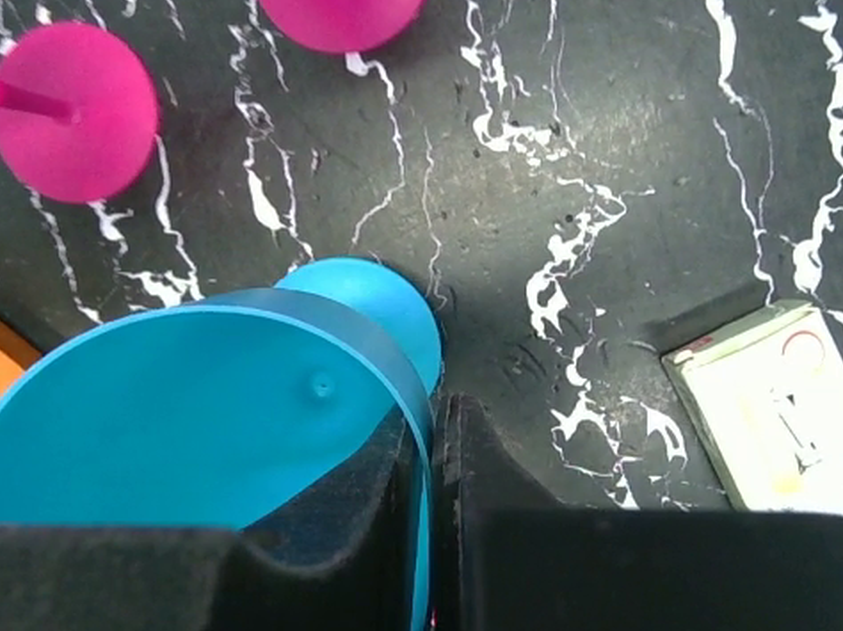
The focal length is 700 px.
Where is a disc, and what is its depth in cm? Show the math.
Position in the image: (84, 160)
Opposite edges: (57, 200), (93, 27)
Apparent size = sqrt((93 - 57)^2 + (200 - 27)^2) = 177 px
True size: about 7.3 cm
Distance from the camera = focal length * true size / apparent size = 700 * 7.3 / 177 = 28.9 cm
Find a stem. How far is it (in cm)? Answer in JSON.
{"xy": [13, 98], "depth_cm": 25.3}
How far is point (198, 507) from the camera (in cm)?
15.7
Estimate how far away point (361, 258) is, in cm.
29.2
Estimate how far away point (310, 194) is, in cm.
29.2
